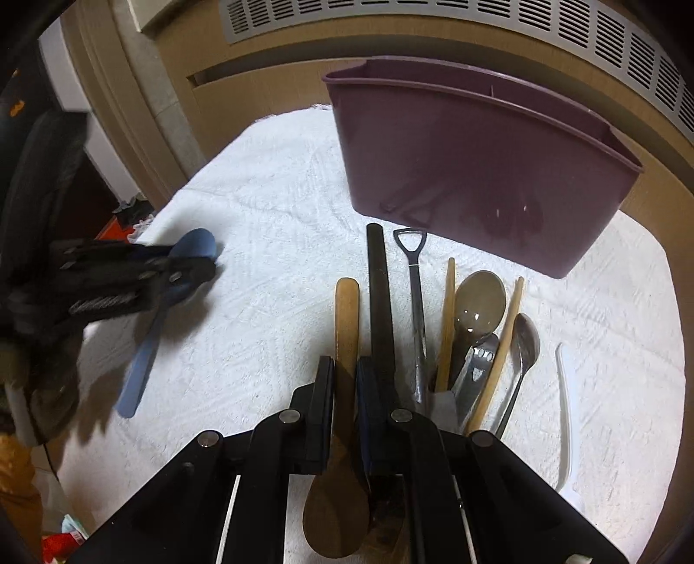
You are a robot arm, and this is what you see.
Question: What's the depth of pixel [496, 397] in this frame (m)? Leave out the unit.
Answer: 0.119

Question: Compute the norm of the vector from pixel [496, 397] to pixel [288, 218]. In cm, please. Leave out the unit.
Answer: 19.1

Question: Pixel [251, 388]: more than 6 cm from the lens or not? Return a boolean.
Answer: True

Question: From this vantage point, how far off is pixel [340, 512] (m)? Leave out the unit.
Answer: 0.093

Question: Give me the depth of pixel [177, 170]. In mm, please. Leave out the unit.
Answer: 428

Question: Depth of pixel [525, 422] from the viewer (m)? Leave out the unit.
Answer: 0.108

